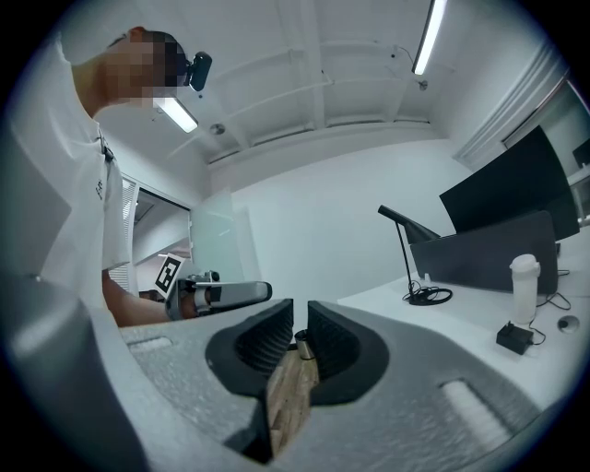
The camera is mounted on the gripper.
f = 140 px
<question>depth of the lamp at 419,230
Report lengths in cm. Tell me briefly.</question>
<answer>Somewhere near 50 cm.</answer>
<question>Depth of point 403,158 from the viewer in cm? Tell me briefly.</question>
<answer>179 cm or so.</answer>
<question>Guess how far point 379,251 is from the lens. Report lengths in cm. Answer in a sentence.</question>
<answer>It's about 162 cm away.</answer>
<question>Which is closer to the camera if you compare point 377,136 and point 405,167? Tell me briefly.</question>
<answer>Going with point 405,167.</answer>
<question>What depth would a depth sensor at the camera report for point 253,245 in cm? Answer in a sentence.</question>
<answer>Its depth is about 192 cm.</answer>
